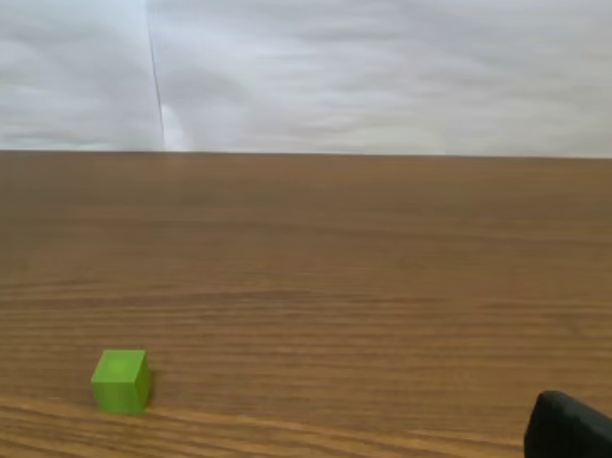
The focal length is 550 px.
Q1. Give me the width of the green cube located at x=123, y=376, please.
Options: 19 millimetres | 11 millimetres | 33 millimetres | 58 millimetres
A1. 33 millimetres

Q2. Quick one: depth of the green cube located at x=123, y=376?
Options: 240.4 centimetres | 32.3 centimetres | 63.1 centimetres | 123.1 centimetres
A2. 32.3 centimetres

